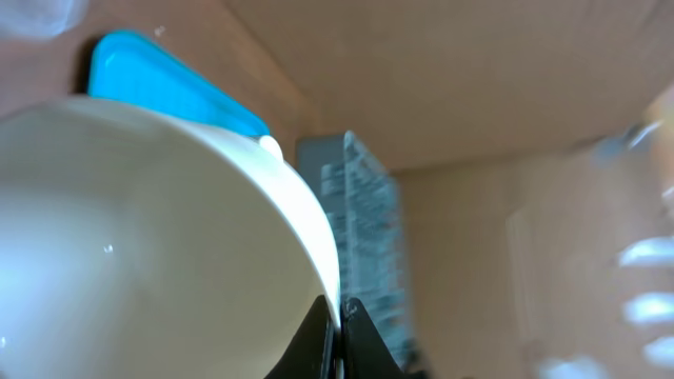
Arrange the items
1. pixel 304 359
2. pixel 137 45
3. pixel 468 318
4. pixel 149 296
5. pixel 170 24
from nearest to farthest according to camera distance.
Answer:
pixel 304 359 < pixel 149 296 < pixel 137 45 < pixel 170 24 < pixel 468 318

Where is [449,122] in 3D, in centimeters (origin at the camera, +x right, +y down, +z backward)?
(28.7, -17.7, -88.6)

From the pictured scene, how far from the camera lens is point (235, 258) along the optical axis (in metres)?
0.133

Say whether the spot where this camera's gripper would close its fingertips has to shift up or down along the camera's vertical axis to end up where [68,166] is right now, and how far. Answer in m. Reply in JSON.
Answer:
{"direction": "up", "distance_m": 0.041}

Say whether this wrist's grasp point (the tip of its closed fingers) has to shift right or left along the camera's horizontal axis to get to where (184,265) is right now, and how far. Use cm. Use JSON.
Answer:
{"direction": "left", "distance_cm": 6.0}

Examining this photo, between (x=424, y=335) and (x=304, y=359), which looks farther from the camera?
(x=424, y=335)

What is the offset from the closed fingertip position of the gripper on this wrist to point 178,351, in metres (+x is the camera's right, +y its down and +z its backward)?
(-0.058, 0.026, -0.031)

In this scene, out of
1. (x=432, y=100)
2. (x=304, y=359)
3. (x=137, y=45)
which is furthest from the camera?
(x=432, y=100)

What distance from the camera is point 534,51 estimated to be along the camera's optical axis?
62.7cm

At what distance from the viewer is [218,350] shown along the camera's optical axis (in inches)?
5.12

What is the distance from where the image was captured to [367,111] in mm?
823

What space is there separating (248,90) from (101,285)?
1.518ft

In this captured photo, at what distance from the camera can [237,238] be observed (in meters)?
0.129

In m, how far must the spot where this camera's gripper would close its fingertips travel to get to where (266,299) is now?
0.047

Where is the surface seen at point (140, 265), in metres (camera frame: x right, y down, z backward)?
(-0.075, 0.029, -0.129)

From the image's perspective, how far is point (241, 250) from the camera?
13.1cm

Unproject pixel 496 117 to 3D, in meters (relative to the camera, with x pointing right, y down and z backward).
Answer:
(0.398, -0.185, -0.858)

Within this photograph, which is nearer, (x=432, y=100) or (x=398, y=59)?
(x=398, y=59)

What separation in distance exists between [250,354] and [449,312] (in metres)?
1.055

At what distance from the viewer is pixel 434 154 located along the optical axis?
1.077m

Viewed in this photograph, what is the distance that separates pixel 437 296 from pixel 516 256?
0.268 m

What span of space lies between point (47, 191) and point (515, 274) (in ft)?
3.700

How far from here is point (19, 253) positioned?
4.14 inches

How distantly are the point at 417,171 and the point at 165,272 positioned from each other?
1.126 meters

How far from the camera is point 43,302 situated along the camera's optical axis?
0.109 m

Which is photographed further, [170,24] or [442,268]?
[442,268]

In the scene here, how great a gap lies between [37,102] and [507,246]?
110.4 cm
